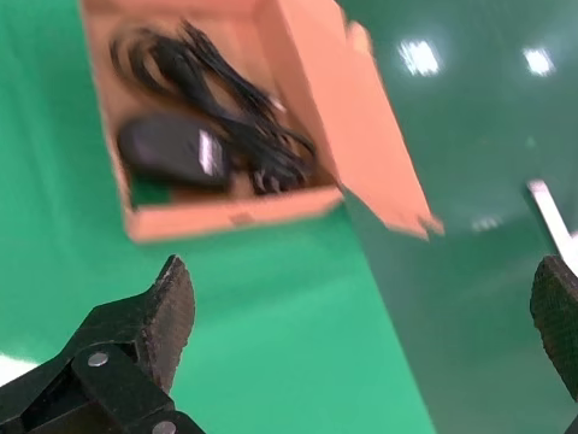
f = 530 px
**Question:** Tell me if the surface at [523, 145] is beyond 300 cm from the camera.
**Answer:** No.

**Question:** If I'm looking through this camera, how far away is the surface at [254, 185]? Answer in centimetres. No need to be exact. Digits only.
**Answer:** 48

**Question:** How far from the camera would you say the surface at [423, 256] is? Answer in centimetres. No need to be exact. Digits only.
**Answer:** 138

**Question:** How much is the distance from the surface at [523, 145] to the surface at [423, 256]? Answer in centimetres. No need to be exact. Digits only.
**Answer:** 56

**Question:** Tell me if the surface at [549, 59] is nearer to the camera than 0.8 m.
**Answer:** No.

